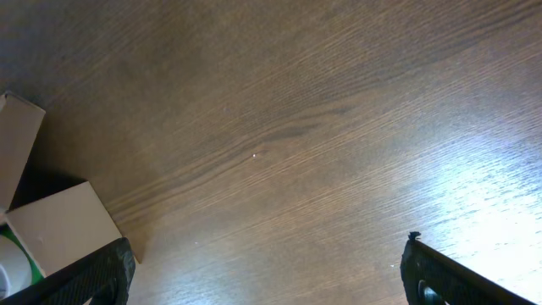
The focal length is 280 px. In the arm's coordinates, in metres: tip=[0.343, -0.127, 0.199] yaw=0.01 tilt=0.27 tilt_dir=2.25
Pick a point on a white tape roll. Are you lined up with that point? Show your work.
White tape roll: at (15, 271)
Where the gripper would land: (302, 142)
Error right in the image ~ -0.336 m
Error up in the image ~ -0.159 m
Image right, in the arm's axes = (cos(yaw), sin(yaw)) = (cos(0.01), sin(0.01)) = (1.000, 0.010)
Image up, in the arm's axes = (-sin(yaw), cos(yaw)) = (-0.010, 1.000)
Move = error right * image right + error up * image up = -0.336 * (1.000, 0.010) + (-0.159) * (-0.010, 1.000) = (-0.334, -0.162) m
Target = tip + move = (0.343, -0.127) + (-0.334, -0.162) = (0.009, -0.289) m
Distance to move = sqrt((-0.334)**2 + (-0.162)**2) = 0.371 m
Lined up (within 0.02 m)? 0.371 >= 0.02, so no
